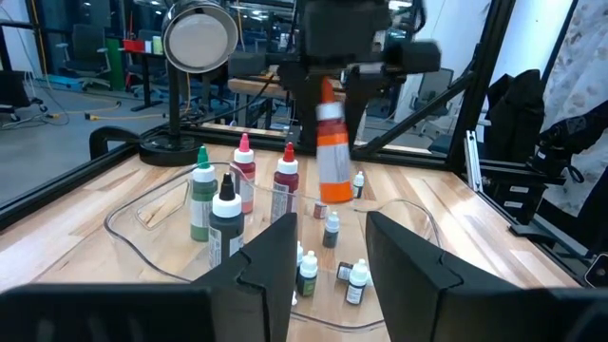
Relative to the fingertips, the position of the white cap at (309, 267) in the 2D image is lower.
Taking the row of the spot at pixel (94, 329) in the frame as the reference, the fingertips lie above it.
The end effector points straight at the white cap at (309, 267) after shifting 8 mm to the left and 142 mm down.
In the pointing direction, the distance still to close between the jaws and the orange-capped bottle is 180 mm.
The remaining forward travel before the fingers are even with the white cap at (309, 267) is 168 mm.
